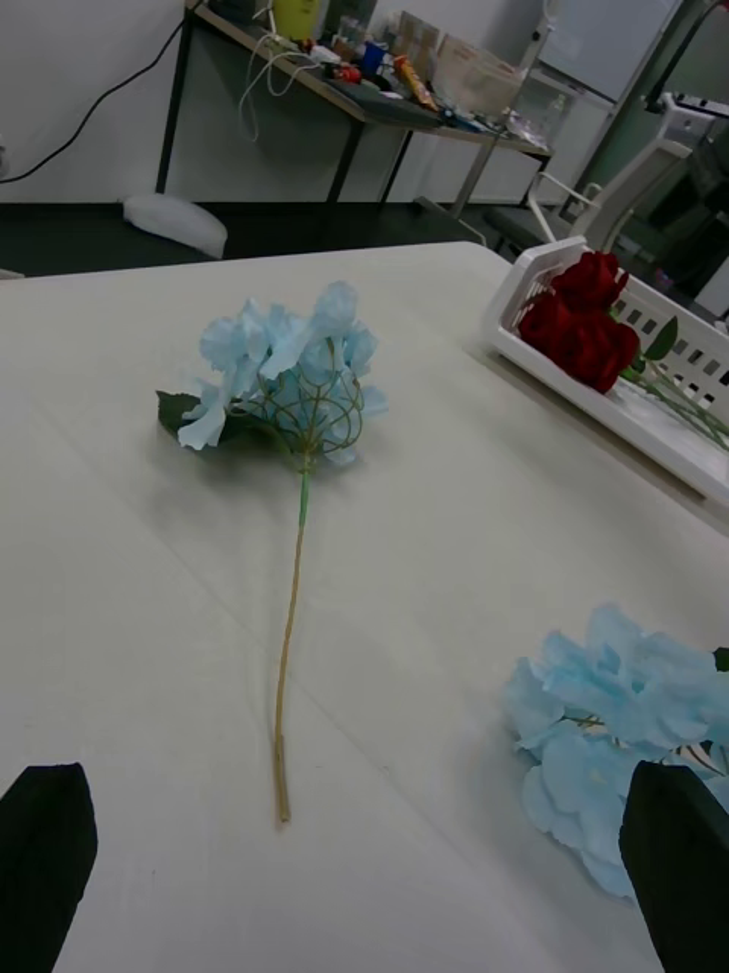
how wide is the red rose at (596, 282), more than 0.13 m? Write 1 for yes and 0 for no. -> 0
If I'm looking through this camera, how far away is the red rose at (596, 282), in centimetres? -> 72.6 cm
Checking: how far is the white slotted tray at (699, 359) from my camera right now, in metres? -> 0.813 m
